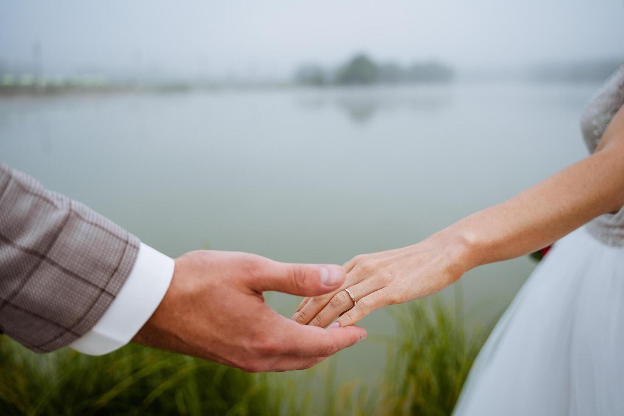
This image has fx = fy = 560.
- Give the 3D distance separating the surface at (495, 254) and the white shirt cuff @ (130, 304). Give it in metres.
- about 0.301 metres
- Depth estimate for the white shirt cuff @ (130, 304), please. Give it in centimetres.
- about 40.1 centimetres
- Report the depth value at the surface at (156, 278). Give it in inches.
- about 15.9 inches
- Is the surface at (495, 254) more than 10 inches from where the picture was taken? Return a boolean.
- true
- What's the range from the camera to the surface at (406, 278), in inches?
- about 18.4 inches
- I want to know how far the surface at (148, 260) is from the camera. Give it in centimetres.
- about 40.8 centimetres
